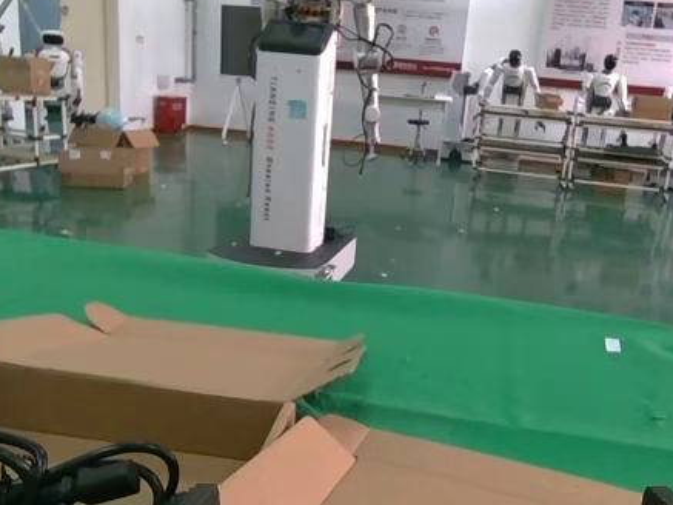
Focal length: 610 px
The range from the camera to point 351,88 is 6.3 m.
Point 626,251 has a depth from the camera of 3.9 m.
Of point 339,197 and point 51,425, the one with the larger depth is point 339,197.
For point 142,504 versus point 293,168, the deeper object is point 293,168.
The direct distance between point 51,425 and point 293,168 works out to 2.1 m.
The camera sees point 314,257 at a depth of 2.6 m.
